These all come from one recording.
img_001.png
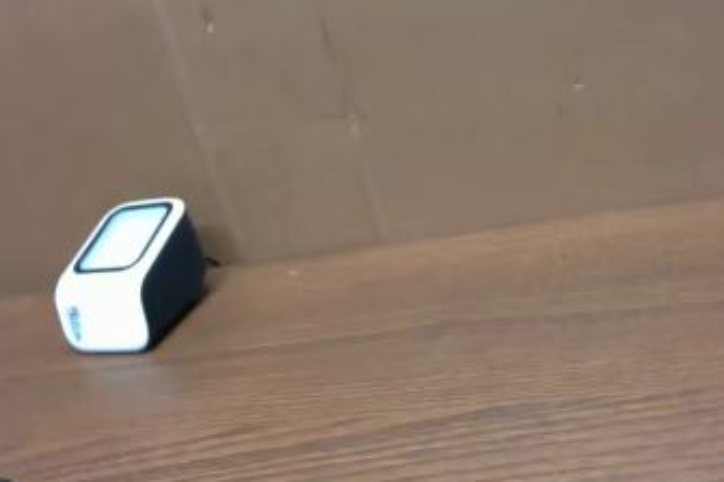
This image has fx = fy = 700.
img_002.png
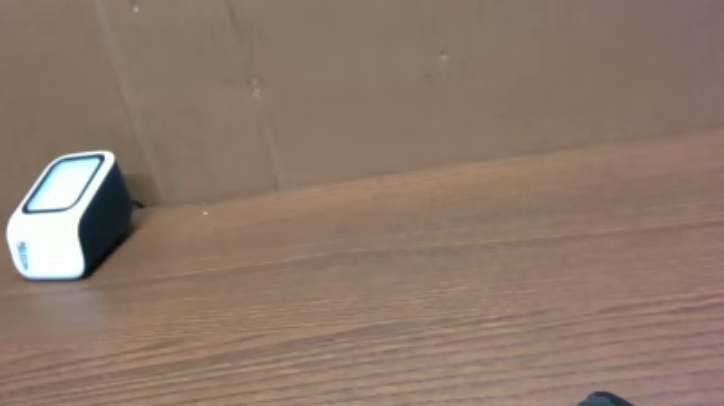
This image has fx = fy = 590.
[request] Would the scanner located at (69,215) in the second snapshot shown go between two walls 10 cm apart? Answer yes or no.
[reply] no
